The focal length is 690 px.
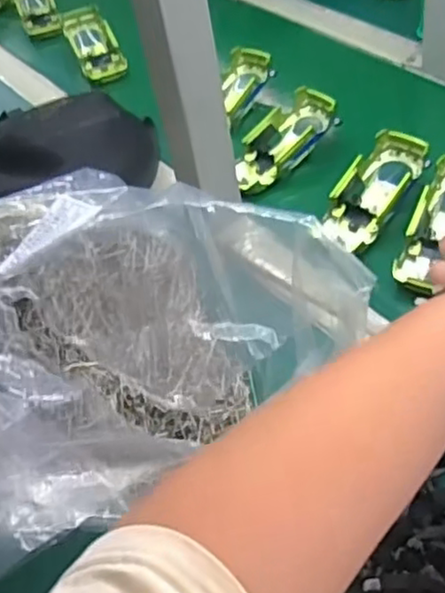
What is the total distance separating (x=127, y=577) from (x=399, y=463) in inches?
5.32

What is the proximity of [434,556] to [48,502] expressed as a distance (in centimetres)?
21.5

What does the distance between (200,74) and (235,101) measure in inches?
8.77

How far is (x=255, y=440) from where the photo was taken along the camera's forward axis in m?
0.30

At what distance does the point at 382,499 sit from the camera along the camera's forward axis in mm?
317

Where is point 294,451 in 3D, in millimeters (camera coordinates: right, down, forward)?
(31, 65, 291)

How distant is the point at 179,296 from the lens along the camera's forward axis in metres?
0.54

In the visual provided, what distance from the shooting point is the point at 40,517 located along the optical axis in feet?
1.28

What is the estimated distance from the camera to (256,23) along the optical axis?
1.01 metres

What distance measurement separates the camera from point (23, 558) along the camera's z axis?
14.53 inches

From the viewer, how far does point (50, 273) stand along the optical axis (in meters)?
0.51

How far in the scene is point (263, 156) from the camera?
0.68 meters

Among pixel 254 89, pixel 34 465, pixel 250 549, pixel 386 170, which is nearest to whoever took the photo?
pixel 250 549

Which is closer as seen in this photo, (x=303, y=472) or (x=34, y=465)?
(x=303, y=472)

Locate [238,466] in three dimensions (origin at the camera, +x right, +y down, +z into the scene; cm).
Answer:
(0.7, 7.1, 29.3)

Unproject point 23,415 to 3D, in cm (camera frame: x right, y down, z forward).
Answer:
(-11.7, 6.9, 41.7)

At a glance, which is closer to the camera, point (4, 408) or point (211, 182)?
point (4, 408)

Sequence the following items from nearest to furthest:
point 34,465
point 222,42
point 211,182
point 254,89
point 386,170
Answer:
point 34,465 < point 211,182 < point 386,170 < point 254,89 < point 222,42

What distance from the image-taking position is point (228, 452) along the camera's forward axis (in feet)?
0.99

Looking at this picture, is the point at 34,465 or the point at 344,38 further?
the point at 344,38

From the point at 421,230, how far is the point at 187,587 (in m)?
0.39

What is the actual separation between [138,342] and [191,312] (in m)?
0.05

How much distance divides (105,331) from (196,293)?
7.7 centimetres
